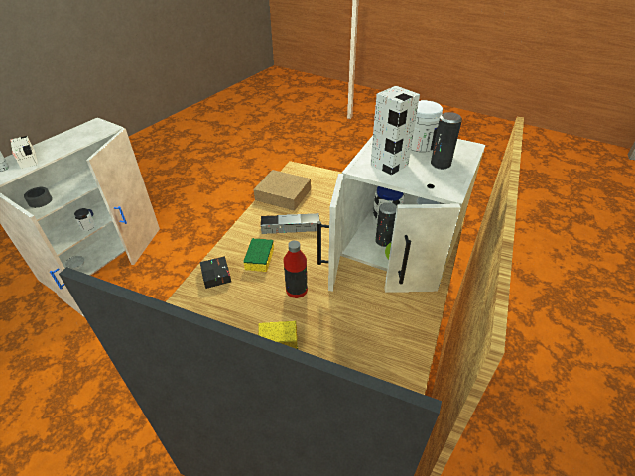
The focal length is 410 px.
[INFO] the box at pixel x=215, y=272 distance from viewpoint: 115.5cm.
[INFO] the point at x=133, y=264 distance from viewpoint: 225.7cm.
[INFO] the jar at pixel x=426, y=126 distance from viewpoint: 107.1cm.
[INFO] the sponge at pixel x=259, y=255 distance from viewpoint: 119.6cm.
